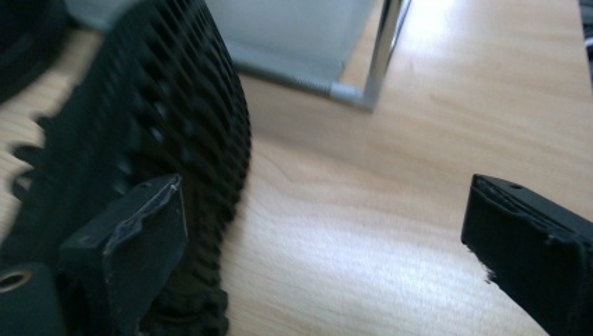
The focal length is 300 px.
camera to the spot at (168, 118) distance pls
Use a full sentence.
The camera is separated from the spot at (168, 118) by 5 inches.
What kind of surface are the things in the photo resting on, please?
They are on a light brown surface with a wood-grain look.
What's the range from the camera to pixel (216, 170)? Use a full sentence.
Measured from the camera, pixel (216, 170) is 6 inches away.
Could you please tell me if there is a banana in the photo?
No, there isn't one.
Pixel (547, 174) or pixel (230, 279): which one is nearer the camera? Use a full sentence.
Comparing pixel (547, 174) and pixel (230, 279), the smaller distance from the camera belongs to pixel (230, 279).
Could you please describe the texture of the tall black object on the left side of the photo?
It has a bumpy texture with repeated rows of raised ridges and gaps.
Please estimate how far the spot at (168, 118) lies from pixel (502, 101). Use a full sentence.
distance from the spot at (168, 118) to pixel (502, 101) is roughly 9 inches
